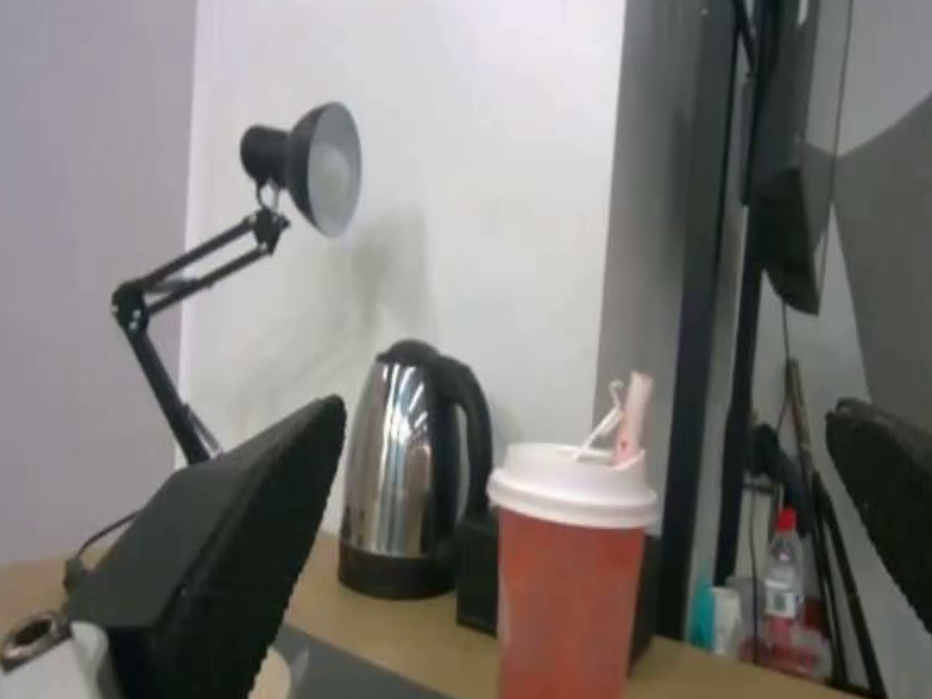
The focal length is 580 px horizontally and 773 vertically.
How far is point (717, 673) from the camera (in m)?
0.627
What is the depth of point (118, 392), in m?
1.022
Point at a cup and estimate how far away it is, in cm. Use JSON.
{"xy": [577, 511], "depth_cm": 26.5}
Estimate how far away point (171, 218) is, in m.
1.050
